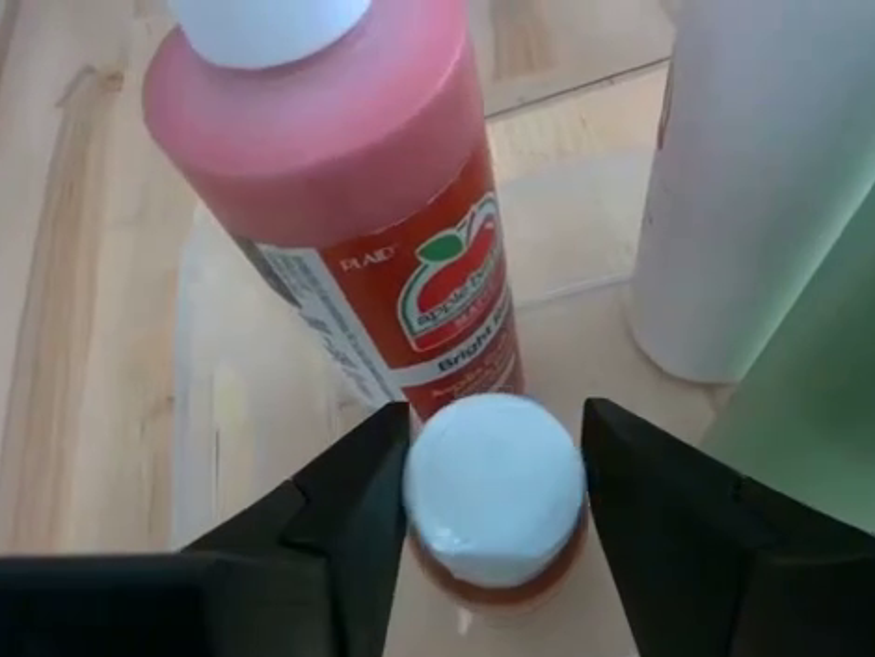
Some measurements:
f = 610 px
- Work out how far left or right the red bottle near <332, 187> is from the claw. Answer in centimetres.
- 2.6 centimetres to the left.
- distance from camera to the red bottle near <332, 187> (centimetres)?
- 8.0 centimetres.
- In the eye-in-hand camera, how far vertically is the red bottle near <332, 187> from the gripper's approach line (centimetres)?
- 4.6 centimetres up.
